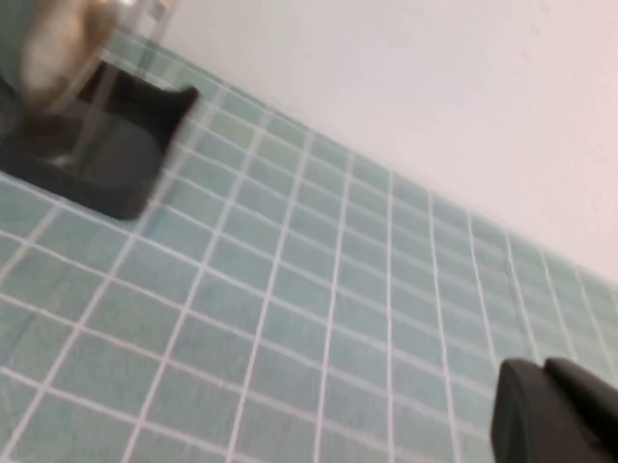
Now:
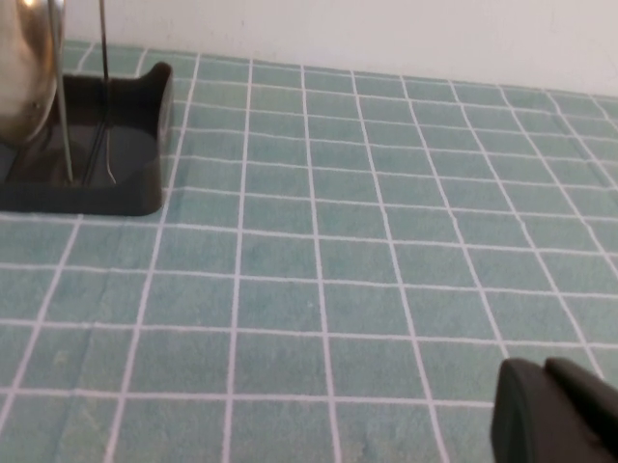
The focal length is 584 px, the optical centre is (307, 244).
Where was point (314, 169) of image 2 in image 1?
[288, 231]
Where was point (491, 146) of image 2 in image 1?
[443, 265]
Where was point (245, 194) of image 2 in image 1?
[219, 233]
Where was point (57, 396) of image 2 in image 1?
out of view
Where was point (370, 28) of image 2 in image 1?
[381, 121]
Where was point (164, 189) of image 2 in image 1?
[149, 201]
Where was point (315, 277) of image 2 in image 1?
[253, 334]
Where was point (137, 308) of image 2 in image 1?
[85, 308]
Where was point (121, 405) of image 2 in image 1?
[39, 396]
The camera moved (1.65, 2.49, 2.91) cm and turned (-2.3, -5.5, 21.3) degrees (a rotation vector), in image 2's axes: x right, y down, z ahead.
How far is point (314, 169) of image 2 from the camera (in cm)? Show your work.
In image 1: (288, 231)
Lens distortion: small
With the camera's turn undone = (288, 231) rotated by (2.3, 5.5, -21.3) degrees = (335, 205)
Parallax in y = 205 − 169 = 36 px
Pixels from centre = 205 − 244 = -39 px
Depth = (focal length × move down − pixels from centre × move ahead) ÷ parallax = (584 × 2.49 − (-39) × 2.91) ÷ 36 = (1454.16 − (-113.49)) ÷ 36 = 1567.65 ÷ 36 = 43.5 cm
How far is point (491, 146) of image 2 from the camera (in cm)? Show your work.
In image 1: (443, 265)
Lens distortion: small
With the camera's turn undone = (443, 265) rotated by (2.3, 5.5, -21.3) degrees = (496, 180)
Parallax in y = 180 − 146 = 34 px
Pixels from centre = 180 − 244 = -64 px
Depth = (focal length × move down − pixels from centre × move ahead) ÷ parallax = (584 × 2.49 − (-64) × 2.91) ÷ 34 = (1454.16 − (-186.24)) ÷ 34 = 1640.4 ÷ 34 = 48.2 cm
